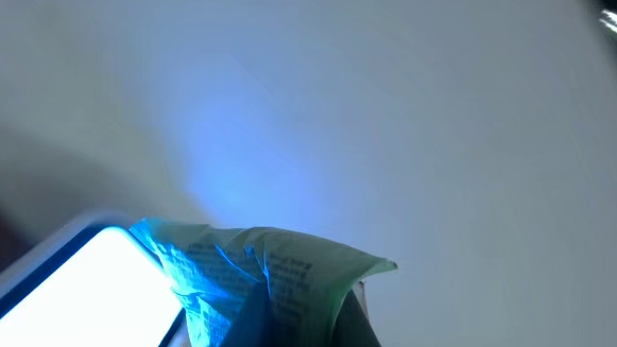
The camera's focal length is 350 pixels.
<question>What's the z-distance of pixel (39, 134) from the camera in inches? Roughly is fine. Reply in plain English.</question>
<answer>Pixel (39, 134) appears at a camera distance of 9 inches.</answer>
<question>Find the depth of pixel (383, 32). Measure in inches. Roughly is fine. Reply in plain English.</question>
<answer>The camera depth at pixel (383, 32) is 8 inches.</answer>
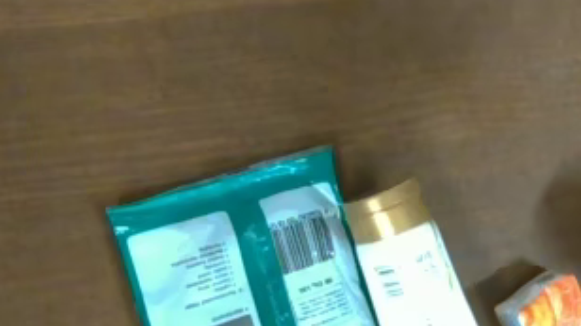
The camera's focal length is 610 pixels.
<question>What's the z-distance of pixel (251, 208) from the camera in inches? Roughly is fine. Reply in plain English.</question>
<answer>Pixel (251, 208) appears at a camera distance of 15 inches.</answer>
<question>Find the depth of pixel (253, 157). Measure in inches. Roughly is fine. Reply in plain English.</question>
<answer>The camera depth at pixel (253, 157) is 15 inches.</answer>
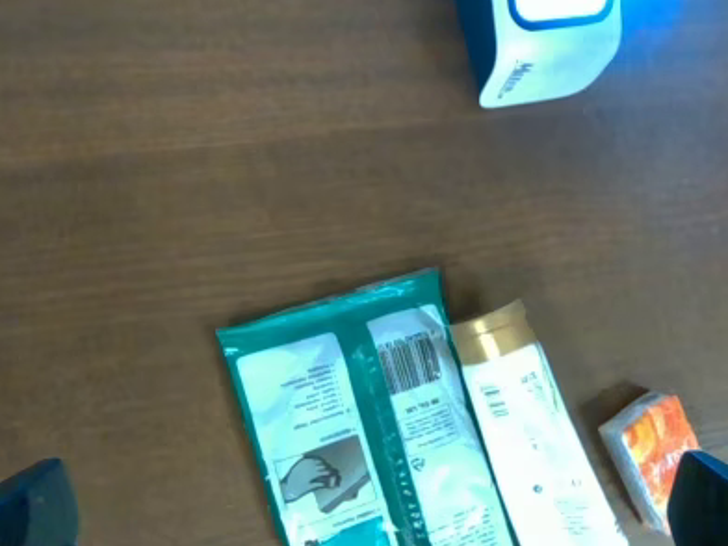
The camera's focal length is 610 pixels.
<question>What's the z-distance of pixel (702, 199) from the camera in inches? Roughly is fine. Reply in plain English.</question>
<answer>Pixel (702, 199) appears at a camera distance of 18 inches.</answer>
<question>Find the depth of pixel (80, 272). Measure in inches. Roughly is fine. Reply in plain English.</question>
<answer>The camera depth at pixel (80, 272) is 14 inches.</answer>
